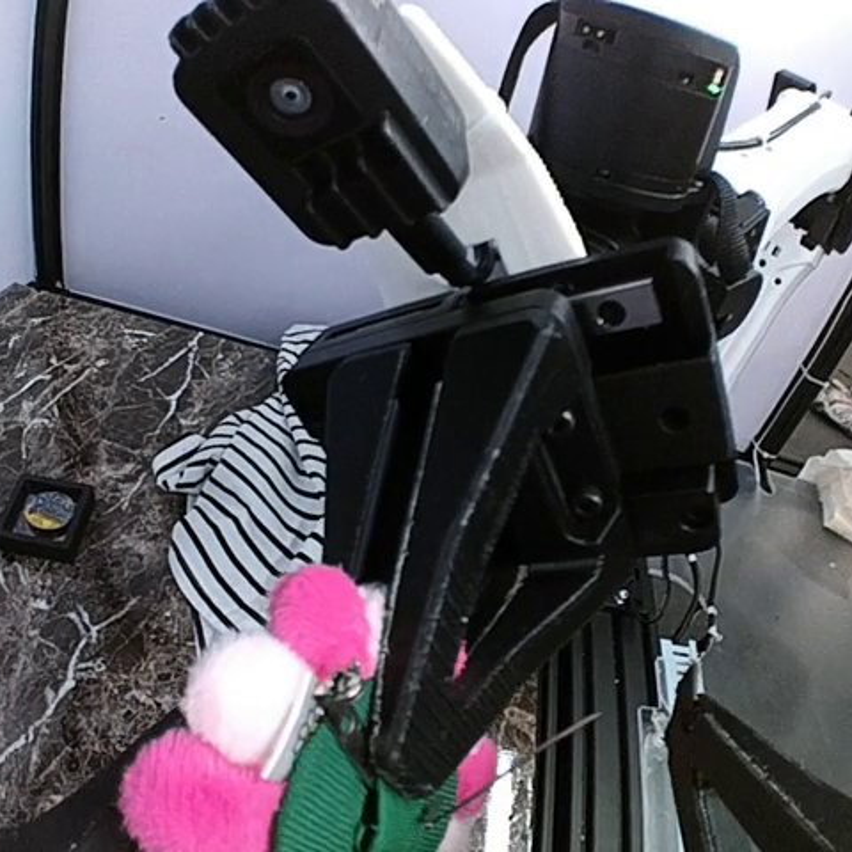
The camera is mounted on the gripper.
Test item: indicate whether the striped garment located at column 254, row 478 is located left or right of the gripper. Left
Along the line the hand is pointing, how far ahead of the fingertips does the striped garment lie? 35.4 cm
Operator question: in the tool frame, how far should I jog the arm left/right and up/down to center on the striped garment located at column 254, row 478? 13.7 cm left, then 14.8 cm down
